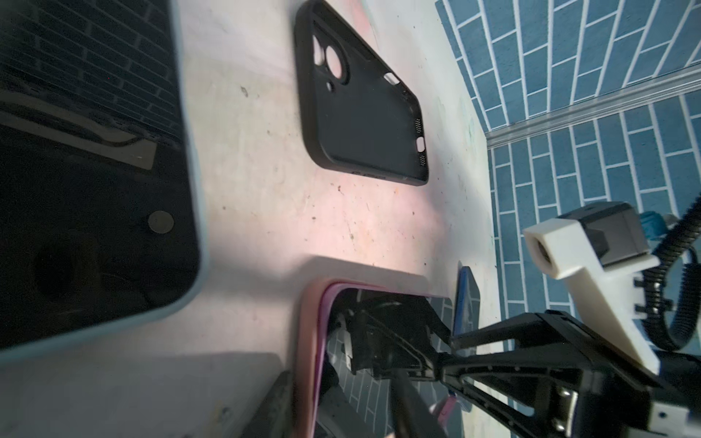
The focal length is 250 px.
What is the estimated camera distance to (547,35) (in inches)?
16.57

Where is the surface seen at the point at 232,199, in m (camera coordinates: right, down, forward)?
(-0.038, -0.013, 0.087)

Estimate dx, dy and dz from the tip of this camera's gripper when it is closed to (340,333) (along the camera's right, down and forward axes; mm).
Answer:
(1, -11, 18)

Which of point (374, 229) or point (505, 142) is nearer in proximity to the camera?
point (374, 229)

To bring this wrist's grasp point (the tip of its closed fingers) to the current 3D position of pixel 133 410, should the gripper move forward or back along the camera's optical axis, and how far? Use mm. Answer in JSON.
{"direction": "back", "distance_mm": 33}

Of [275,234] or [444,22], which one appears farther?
[444,22]

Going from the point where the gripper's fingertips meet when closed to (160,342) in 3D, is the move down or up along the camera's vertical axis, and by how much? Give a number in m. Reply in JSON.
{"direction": "up", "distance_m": 0.024}

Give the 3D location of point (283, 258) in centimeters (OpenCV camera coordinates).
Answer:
(-2.4, 0.8, 10.1)

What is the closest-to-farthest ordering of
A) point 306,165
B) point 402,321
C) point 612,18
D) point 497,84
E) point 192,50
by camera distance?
point 192,50, point 306,165, point 402,321, point 612,18, point 497,84

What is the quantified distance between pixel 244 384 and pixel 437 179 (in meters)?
0.265

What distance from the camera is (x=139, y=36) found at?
0.204 ft

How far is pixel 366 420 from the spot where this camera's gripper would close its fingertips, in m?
0.039

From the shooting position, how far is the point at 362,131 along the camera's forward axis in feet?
0.502

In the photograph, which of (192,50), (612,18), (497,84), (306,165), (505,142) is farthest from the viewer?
(505,142)

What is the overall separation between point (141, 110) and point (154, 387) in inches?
2.65

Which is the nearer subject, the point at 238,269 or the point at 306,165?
the point at 238,269

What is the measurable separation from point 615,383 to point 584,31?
0.560m

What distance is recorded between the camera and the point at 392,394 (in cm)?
8.4

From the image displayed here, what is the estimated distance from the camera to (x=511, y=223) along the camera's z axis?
0.647 metres

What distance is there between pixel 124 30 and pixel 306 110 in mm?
67

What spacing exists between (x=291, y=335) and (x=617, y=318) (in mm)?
160

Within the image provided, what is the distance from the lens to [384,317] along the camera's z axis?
13.6 centimetres

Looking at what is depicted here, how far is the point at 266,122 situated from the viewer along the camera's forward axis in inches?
3.99

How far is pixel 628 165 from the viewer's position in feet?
1.724

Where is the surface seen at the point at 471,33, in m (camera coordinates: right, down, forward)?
(0.221, -0.328, 0.418)

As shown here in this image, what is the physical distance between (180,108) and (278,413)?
85 millimetres

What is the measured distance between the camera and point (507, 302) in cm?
62.9
